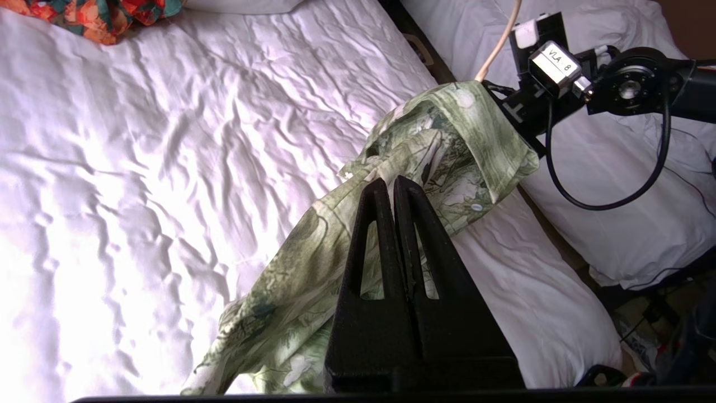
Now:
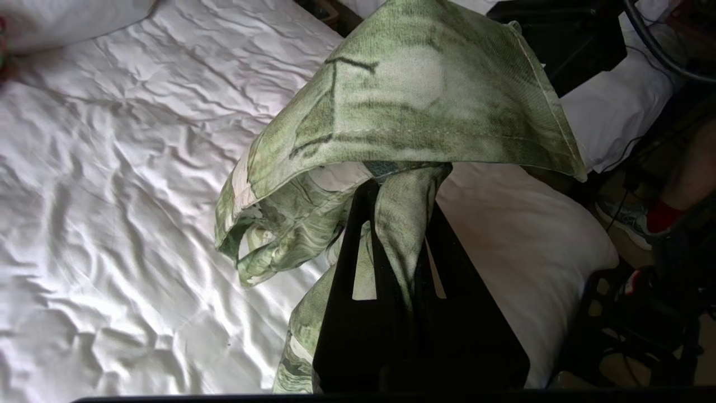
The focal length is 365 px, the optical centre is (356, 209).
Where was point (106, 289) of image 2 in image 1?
[193, 208]
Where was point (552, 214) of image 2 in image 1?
[574, 298]
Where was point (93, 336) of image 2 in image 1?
[171, 240]
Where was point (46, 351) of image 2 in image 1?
[137, 236]
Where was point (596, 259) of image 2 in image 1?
[601, 356]
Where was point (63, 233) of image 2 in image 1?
[176, 153]
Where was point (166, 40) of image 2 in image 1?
[298, 35]
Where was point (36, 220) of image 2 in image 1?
[159, 136]
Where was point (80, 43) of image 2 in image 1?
[232, 15]
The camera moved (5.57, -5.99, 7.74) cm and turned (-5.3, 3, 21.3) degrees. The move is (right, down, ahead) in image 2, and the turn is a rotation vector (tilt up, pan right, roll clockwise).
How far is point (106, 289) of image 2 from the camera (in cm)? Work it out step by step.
Same point in image 1: (193, 208)
Lens distortion: small
With the camera's turn undone = (193, 208) rotated by (5.3, -3, -21.3) degrees = (175, 239)
Disparity in x = 175 - 106 = 69 px
Pixels from centre = 175 - 356 = -181 px
Depth = (focal length * move right - pixels from centre * move ahead) / disparity = (365 * 5.57 - (-181) * 7.74) / 69 = (2033.05 - (-1400.94)) / 69 = 3433.99 / 69 = 49.8 cm
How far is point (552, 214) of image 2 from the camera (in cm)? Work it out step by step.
Same point in image 1: (574, 298)
Lens distortion: small
With the camera's turn undone = (574, 298) rotated by (5.3, -3, -21.3) degrees = (558, 184)
Disparity in y = 184 - 214 = -30 px
Pixels from centre = 184 - 209 = -25 px
Depth = (focal length * move down - pixels from centre * move ahead) / disparity = (365 * (-5.99) - (-25) * 7.74) / (-30) = (-2186.35 - (-193.5)) / (-30) = -1992.85 / (-30) = 66.4 cm
